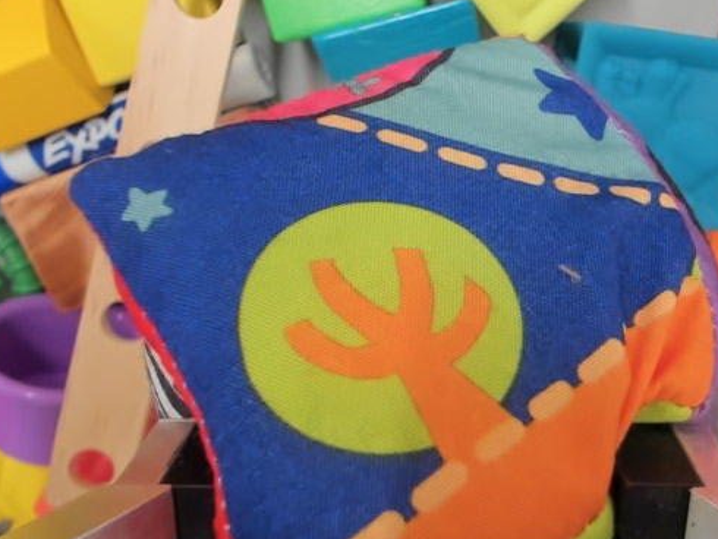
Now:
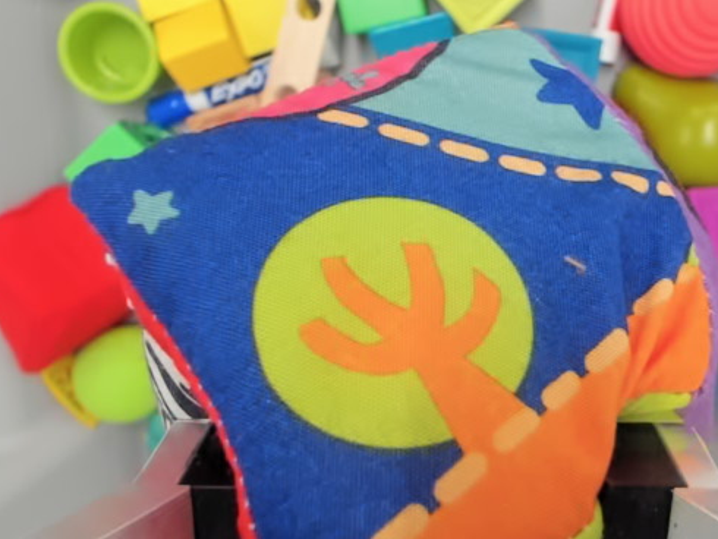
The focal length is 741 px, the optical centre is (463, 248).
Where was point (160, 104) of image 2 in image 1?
out of view
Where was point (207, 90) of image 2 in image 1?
[35, 146]
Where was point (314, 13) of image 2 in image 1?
[213, 5]
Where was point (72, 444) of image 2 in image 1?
out of view
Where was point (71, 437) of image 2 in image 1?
out of view
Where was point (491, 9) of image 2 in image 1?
out of view
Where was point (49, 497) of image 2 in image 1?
out of view
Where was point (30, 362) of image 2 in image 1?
out of view
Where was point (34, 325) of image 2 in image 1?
out of view
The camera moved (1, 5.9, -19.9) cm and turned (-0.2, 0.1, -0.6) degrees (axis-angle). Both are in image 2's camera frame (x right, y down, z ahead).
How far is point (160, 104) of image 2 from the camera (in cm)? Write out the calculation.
In image 1: out of view, so can't triangulate
Depth ≈ 45.2 cm
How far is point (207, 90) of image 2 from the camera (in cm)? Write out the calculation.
In image 1: (35, 146)
Lens distortion: small
Corrected for the turn = (35, 146) rotated by (0.2, -0.1, 0.6) degrees = (34, 139)
Parallax in x = 34 - 207 = -173 px
Pixels from centre = 34 - 463 = -429 px
Depth = (focal length · move right - pixels from centre · move ahead) / parallax = (741 · 1 - (-429) · (-19.9)) / (-173) = (741 - 8537.1) / (-173) = -7796.1 / (-173) = 45.1 cm
